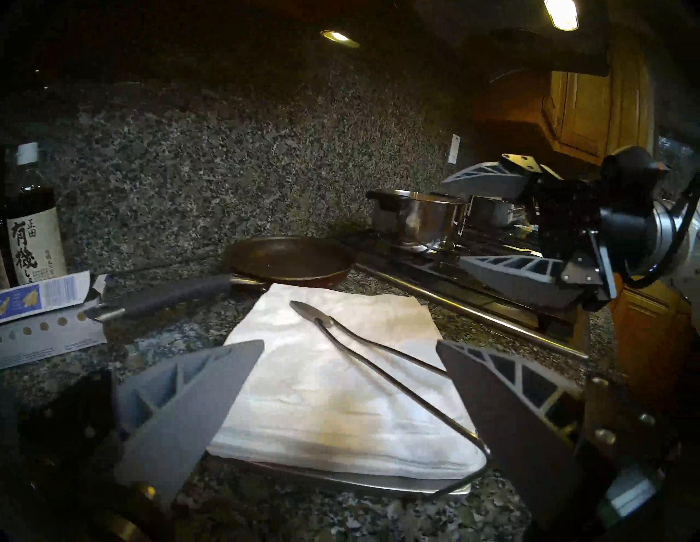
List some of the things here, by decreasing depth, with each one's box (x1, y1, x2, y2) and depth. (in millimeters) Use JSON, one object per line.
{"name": "stainless steel pot", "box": [366, 190, 467, 251], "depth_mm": 496}
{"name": "frying pan", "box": [85, 237, 354, 322], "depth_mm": 457}
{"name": "gas stove", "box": [342, 225, 590, 360], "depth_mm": 443}
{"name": "white paper towel", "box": [208, 284, 485, 479], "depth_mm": 152}
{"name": "metal tray", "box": [219, 458, 487, 497], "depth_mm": 140}

